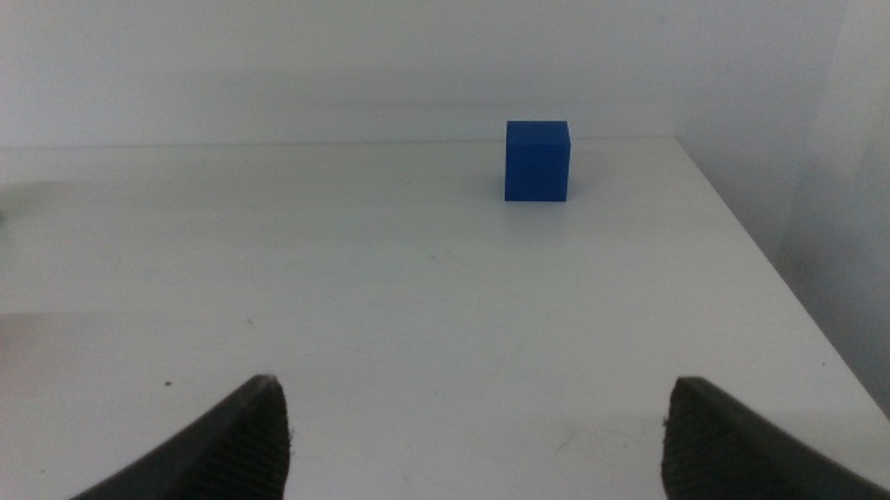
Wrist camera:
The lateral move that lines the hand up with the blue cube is 2.6 in right.
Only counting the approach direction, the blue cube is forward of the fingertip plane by 15.3 in.
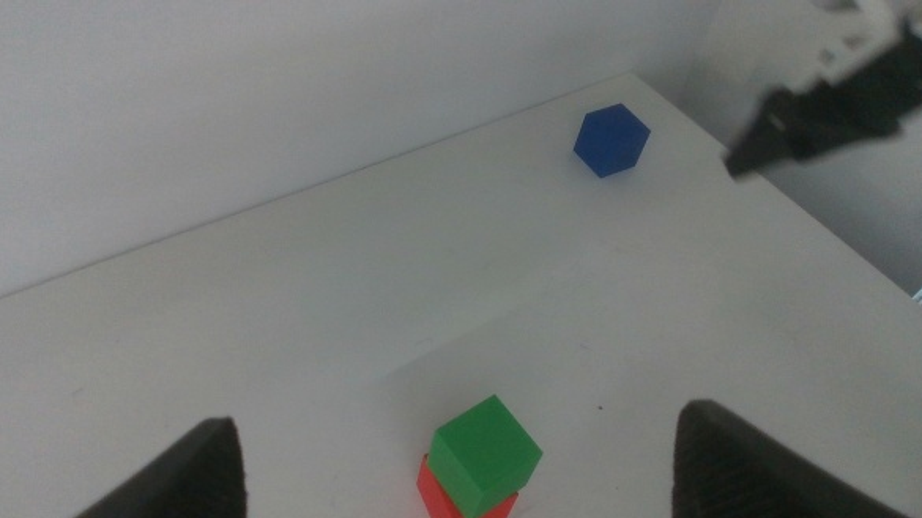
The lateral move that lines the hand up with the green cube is 0.9 in right.
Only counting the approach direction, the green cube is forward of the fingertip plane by 10.5 in.
